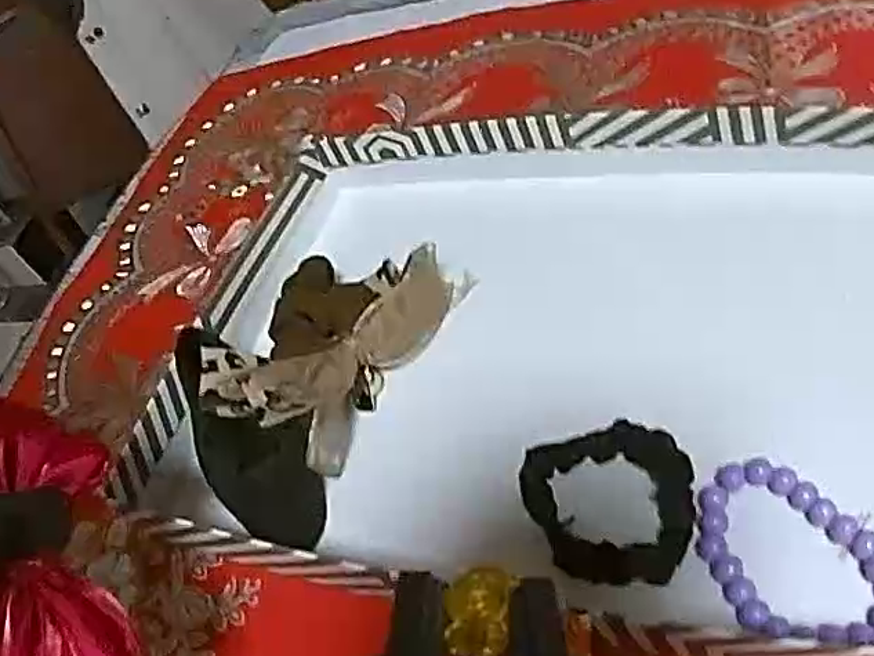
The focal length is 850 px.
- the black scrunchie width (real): 5.7 cm
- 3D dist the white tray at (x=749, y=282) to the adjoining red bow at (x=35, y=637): 28.2 cm
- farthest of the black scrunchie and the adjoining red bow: the black scrunchie
